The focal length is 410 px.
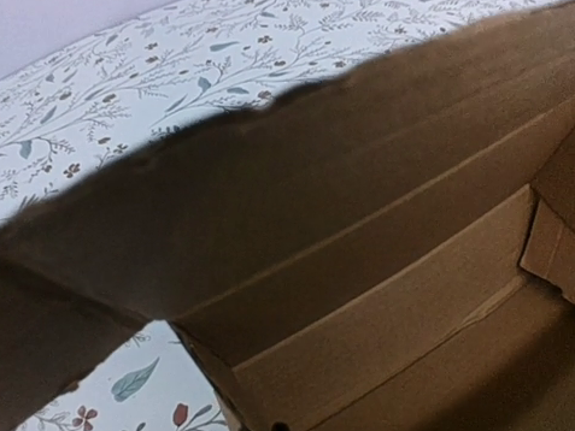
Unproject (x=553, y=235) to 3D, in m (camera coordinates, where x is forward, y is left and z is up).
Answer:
(0.169, -0.127, -0.008)

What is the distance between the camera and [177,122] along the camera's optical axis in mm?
329

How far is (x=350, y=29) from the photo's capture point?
1.318ft

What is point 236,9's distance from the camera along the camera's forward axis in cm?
47.9

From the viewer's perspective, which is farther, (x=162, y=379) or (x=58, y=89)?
(x=58, y=89)

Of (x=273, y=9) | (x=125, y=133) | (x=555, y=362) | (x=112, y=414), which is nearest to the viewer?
(x=555, y=362)

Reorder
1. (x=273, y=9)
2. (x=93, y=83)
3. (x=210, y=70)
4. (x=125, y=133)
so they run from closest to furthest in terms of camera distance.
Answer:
(x=125, y=133)
(x=210, y=70)
(x=93, y=83)
(x=273, y=9)

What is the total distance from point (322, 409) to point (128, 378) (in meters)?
0.101

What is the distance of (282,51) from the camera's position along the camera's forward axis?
0.384 meters

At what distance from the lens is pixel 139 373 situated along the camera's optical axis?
192 mm

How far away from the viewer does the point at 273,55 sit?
38.0 cm

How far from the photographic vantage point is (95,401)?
18.3 cm

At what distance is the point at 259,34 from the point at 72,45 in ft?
0.980

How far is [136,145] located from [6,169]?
14.9 cm

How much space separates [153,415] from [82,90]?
364 mm

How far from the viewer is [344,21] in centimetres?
41.8

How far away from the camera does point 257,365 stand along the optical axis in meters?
0.147

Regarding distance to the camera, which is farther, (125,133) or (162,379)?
(125,133)

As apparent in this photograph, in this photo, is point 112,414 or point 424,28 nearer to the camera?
point 112,414

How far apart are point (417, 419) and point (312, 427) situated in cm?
4.5

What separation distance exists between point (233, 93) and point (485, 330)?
10.69 inches

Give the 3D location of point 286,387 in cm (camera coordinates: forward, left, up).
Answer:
(15.7, 0.0, -7.0)

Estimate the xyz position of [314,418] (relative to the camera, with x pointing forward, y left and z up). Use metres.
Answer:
(0.164, -0.012, -0.088)
